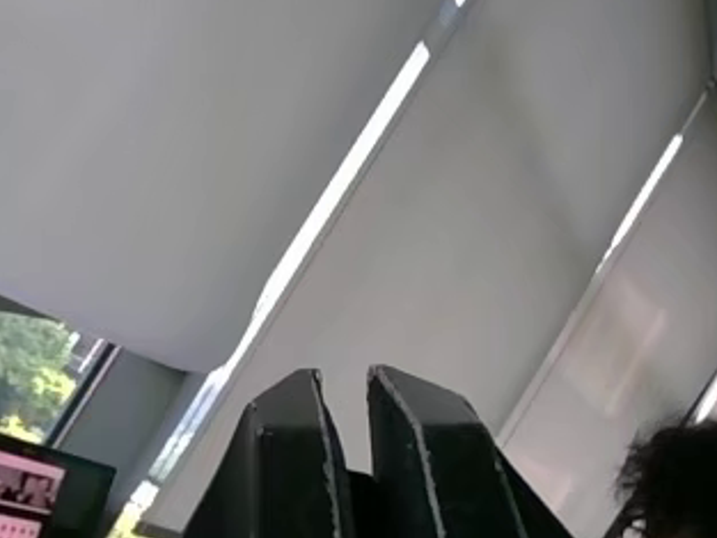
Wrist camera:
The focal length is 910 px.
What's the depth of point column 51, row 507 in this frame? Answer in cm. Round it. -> Around 111 cm.
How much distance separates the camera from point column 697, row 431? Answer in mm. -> Estimated at 882 mm.
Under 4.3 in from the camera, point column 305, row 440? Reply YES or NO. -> YES.
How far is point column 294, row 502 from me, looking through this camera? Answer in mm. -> The depth is 66 mm.
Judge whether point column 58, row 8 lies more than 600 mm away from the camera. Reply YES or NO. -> YES.
